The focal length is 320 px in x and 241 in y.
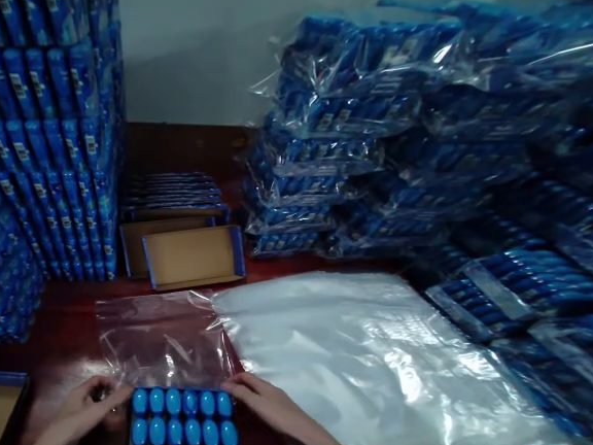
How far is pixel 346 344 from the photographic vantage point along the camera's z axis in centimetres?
53.4

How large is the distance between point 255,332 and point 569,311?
398mm

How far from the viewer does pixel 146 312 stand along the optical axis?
0.473 meters

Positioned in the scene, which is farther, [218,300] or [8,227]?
[218,300]

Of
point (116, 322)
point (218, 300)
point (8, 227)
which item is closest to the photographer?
point (8, 227)

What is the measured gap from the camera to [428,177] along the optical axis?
60.7cm

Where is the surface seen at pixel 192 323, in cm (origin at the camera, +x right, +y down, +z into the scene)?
(-14.8, 20.8, 48.0)

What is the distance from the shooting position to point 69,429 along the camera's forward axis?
22.6 centimetres

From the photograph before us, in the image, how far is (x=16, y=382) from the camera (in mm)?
277

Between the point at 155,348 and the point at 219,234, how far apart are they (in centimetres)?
30.2

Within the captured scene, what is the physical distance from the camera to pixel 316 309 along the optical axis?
0.579 metres

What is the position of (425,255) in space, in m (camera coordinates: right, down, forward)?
(0.228, 0.094, 0.780)

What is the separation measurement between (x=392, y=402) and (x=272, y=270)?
0.335 metres

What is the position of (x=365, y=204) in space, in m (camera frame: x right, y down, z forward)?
(0.107, -0.035, 0.694)

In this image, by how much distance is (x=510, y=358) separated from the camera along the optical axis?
1.985 ft

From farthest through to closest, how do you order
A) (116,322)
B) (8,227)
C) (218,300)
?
1. (218,300)
2. (116,322)
3. (8,227)

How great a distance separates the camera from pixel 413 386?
1.629 ft

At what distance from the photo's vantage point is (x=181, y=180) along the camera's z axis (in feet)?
2.187

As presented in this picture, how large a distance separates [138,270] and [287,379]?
0.341 metres

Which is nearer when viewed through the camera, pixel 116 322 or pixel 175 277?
pixel 116 322

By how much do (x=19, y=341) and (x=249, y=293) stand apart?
39.2 cm

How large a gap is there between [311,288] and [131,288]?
318 mm
